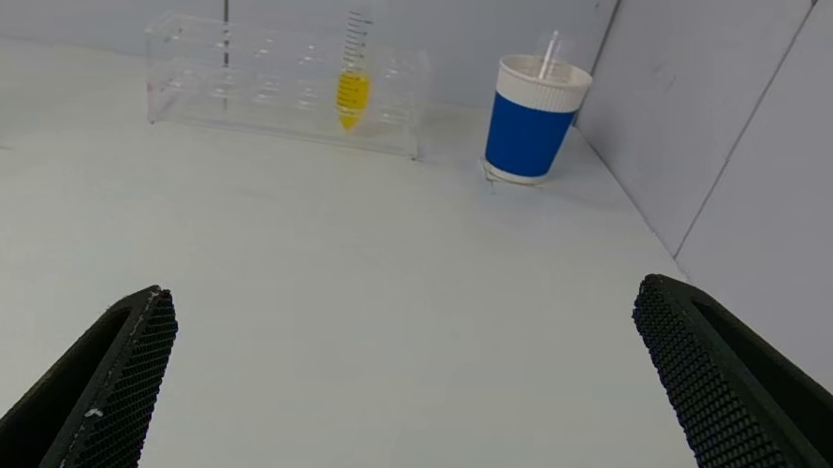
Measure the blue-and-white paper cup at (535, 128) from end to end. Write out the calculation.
Physical size ≈ 8.6 cm
Endpoints: (525, 183), (544, 79)
Size in the image = √((544 - 525)² + (183 - 79)²) = 106 px
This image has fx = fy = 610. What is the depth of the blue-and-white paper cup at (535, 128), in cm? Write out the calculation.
Depth = focal length · physical size / size in the image = 610 · 8.6 / 106 = 49.5 cm
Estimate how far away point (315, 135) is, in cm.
53.4
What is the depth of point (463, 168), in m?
0.540
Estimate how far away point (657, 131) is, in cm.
51.2
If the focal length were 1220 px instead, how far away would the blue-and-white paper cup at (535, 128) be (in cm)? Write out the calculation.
Depth = focal length · physical size / size in the image = 1220 · 8.6 / 106 = 99.0 cm
